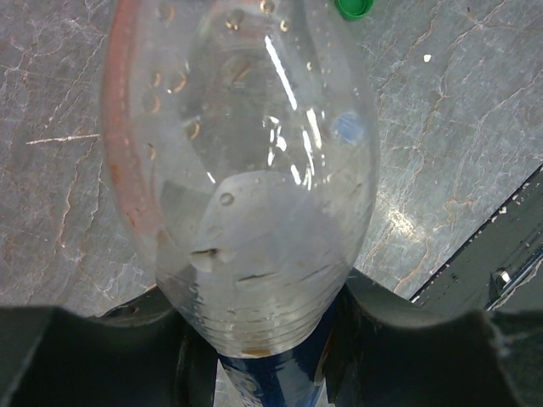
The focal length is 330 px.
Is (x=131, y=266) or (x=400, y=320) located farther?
(x=131, y=266)

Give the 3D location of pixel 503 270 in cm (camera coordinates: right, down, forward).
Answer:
(21.8, 6.3, 31.6)

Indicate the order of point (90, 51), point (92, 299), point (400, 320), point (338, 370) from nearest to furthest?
point (400, 320), point (338, 370), point (90, 51), point (92, 299)

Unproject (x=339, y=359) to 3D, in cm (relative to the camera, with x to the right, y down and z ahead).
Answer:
(1.9, 4.6, 9.8)

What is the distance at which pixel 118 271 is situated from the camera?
281mm

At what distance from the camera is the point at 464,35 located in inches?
11.47

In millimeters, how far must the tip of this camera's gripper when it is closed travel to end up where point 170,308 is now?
75

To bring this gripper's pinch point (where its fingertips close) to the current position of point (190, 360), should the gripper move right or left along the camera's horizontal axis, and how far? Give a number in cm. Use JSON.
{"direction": "left", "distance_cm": 1.9}

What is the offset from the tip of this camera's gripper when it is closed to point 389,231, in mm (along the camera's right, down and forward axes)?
(105, 5, 153)

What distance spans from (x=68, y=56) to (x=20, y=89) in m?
0.04

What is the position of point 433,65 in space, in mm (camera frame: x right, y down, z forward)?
(138, -123, 291)

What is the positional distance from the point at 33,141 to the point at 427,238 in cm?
34.8

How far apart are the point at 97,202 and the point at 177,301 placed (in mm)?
230

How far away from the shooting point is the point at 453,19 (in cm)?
28.9

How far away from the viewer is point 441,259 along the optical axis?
31.1cm

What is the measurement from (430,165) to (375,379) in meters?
0.27

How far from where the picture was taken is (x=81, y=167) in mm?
270

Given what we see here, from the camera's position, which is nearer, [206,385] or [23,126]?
[206,385]

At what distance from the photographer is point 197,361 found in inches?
3.45

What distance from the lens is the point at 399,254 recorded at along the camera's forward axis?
0.31m

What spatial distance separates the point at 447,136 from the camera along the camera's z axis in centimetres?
29.9

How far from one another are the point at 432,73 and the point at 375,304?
10.97 inches

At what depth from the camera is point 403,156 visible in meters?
0.30

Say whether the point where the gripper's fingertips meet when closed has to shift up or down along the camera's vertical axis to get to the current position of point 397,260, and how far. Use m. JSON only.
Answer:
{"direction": "down", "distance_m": 0.032}

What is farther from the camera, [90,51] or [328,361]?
[90,51]

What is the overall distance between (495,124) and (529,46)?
7.5cm

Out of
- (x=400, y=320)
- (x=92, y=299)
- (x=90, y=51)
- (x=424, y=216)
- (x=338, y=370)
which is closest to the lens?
(x=400, y=320)
